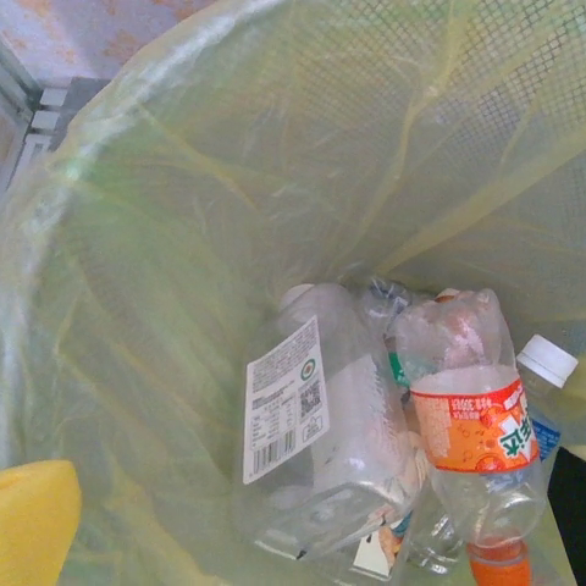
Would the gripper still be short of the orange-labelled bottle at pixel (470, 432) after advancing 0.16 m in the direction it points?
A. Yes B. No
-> B.
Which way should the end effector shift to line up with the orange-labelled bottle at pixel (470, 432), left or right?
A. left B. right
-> B.
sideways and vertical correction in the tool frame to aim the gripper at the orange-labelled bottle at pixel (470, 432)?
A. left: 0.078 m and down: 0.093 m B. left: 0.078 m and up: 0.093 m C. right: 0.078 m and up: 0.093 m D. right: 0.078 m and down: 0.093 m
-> D.
